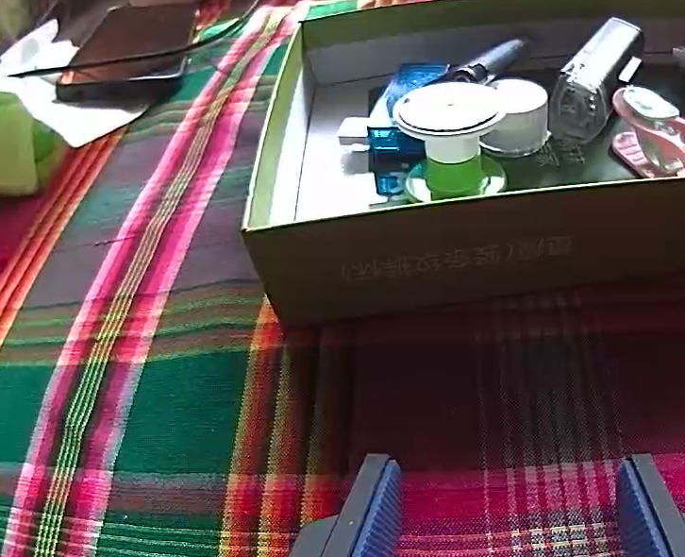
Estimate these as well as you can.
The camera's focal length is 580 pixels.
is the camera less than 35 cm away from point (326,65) Yes.
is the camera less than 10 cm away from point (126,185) No.
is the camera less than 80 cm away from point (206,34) Yes.
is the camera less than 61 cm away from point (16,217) Yes.
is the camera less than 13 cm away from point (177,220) No.
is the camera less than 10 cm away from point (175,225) No.
